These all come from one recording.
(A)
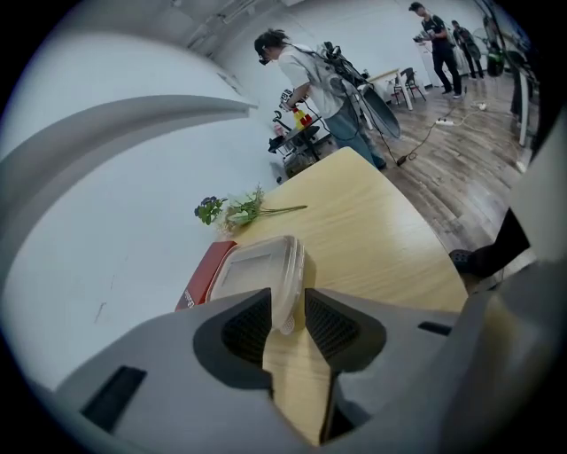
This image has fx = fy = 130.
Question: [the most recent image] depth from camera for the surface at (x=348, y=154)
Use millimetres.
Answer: ~294 millimetres

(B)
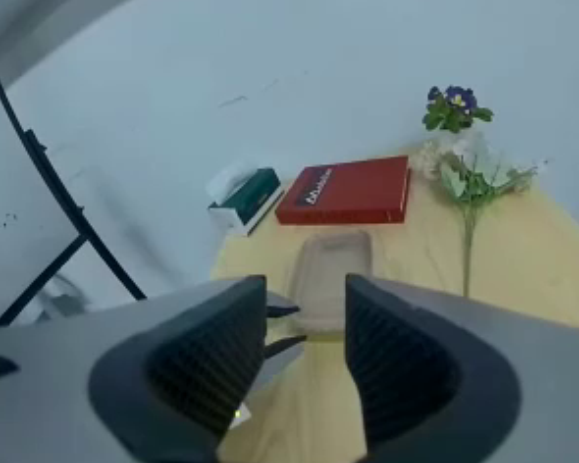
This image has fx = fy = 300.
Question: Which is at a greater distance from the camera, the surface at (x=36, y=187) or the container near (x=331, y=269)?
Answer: the surface at (x=36, y=187)

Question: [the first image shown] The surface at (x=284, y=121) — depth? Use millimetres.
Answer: ~2212 millimetres

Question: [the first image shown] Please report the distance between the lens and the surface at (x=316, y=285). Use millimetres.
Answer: ~144 millimetres

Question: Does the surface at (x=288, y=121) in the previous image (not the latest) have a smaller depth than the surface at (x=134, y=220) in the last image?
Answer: no

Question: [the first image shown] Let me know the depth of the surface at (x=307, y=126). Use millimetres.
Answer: ~1034 millimetres

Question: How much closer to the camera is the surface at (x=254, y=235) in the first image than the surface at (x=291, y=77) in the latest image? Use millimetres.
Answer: 275 millimetres

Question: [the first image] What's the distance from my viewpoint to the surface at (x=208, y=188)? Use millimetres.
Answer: ~654 millimetres

